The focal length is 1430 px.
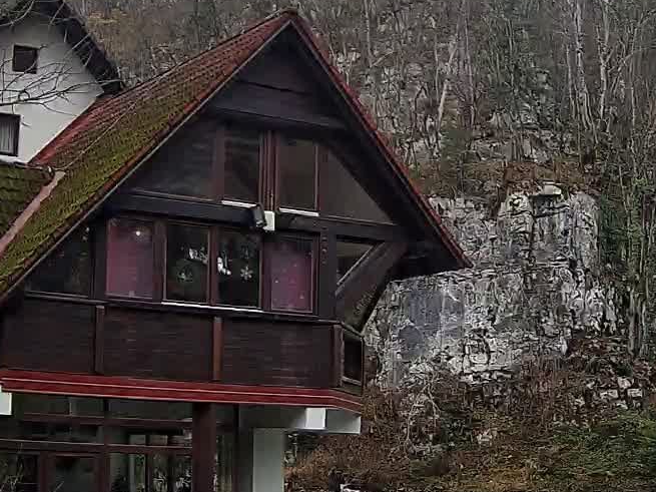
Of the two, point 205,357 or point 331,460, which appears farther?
point 331,460

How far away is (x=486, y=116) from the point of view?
56.0 metres

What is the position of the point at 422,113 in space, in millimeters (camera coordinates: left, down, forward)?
(-3804, -5302, 57272)

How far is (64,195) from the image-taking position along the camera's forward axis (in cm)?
1975

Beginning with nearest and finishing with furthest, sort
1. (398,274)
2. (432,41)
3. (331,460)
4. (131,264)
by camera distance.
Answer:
(131,264)
(398,274)
(331,460)
(432,41)

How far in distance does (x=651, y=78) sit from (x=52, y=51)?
3294cm

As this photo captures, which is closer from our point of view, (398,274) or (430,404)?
(398,274)

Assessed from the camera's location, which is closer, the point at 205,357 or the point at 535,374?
the point at 205,357

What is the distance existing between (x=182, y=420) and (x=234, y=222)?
9.00 feet

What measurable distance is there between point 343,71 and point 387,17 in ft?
13.1

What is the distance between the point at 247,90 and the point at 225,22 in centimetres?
4413

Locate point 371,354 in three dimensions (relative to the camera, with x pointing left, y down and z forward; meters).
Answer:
(-1.45, 3.60, 47.39)

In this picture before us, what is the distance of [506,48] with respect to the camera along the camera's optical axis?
186 feet

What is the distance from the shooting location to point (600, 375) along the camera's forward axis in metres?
47.3

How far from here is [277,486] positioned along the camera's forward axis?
67.1 feet

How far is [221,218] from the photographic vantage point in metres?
19.2

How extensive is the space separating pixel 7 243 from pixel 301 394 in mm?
4584

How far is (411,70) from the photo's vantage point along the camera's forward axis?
59048 mm

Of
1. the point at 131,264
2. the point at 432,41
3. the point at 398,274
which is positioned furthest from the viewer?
the point at 432,41

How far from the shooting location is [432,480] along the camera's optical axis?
43911 millimetres

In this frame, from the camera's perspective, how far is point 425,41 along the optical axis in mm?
60758

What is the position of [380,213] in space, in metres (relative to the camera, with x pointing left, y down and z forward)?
(-0.77, -0.47, 20.82)

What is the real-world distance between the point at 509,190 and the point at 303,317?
3228 centimetres
